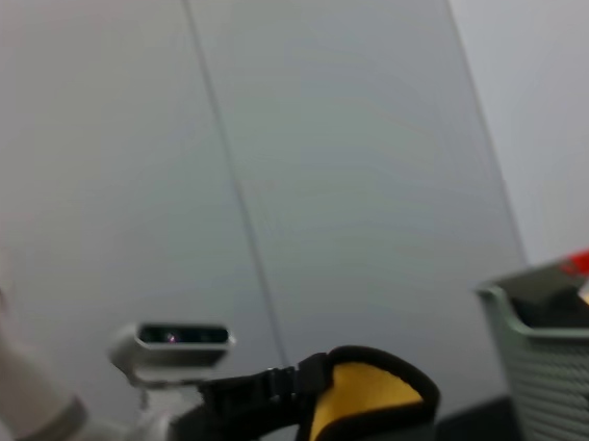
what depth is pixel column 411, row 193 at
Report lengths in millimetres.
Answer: Roughly 915 millimeters.
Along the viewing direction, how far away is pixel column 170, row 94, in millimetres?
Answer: Maybe 853 millimeters.
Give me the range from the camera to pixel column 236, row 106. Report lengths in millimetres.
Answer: Pixel column 236, row 106 sits about 874 millimeters away.
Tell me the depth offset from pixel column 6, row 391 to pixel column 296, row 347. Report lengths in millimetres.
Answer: by 344 millimeters
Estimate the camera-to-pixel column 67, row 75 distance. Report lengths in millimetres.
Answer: Roughly 824 millimeters from the viewpoint.
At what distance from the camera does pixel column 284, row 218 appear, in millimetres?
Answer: The depth is 854 millimeters.
